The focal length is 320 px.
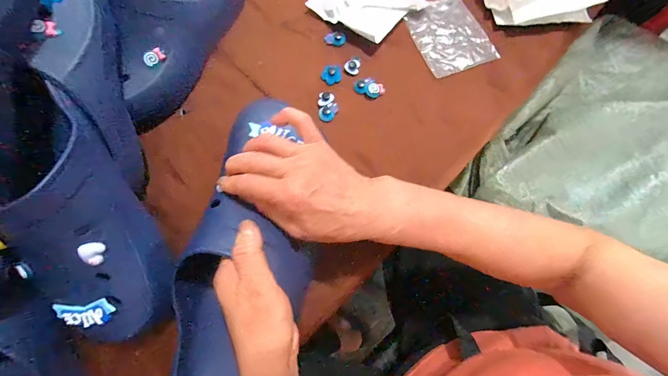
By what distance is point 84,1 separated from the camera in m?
0.310

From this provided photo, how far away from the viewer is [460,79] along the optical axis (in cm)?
39.7

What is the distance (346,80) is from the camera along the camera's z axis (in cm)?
40.6

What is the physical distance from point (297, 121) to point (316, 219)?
0.287 feet

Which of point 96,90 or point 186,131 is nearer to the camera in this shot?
point 96,90

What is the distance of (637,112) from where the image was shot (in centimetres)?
66.3

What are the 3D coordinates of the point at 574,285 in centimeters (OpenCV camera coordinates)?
(19.9, 8.1, 26.6)

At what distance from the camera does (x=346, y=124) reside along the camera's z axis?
0.393 metres

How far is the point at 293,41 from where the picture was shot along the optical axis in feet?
1.392

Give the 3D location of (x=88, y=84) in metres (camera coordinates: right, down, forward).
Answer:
(-0.232, -0.098, 0.303)

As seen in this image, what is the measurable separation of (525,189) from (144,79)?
661mm

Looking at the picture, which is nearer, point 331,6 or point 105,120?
point 105,120

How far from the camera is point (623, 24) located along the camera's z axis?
0.806m

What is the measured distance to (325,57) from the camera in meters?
0.416

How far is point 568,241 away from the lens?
27.8 centimetres

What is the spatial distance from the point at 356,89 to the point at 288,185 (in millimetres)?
208

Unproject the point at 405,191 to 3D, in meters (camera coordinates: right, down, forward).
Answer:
(0.061, 0.003, 0.273)

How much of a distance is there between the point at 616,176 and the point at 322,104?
0.649m

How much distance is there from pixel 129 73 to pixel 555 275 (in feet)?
1.504

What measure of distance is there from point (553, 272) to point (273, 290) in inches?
9.25

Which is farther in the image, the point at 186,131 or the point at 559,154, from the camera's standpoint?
the point at 559,154

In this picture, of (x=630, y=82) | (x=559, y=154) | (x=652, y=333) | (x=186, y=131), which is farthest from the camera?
(x=630, y=82)

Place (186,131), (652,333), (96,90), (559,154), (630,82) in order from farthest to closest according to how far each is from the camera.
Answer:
(630,82) → (559,154) → (186,131) → (96,90) → (652,333)
